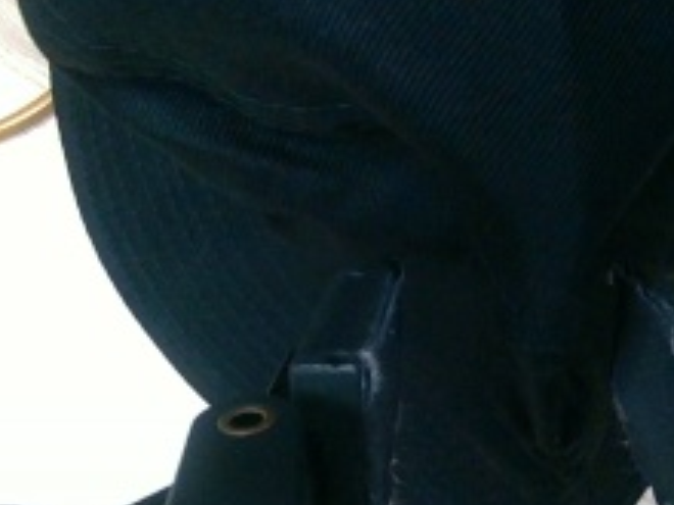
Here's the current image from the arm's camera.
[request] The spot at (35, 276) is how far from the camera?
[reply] 24 centimeters
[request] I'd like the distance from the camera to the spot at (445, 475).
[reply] 19 centimeters
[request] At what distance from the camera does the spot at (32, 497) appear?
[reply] 23 centimeters
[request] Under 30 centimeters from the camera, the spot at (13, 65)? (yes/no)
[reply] yes
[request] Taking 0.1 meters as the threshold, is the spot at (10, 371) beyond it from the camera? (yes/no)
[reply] yes
